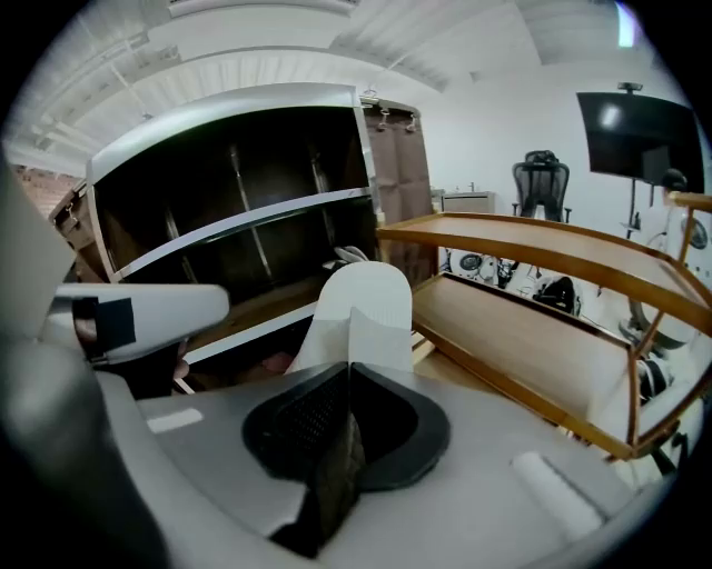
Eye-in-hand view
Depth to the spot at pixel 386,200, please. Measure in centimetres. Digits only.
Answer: 53.3
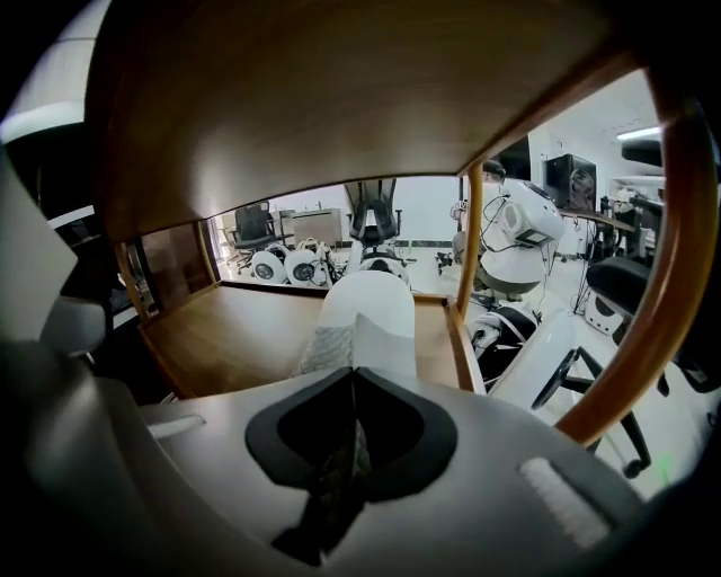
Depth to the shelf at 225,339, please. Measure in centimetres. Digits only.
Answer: 23.8
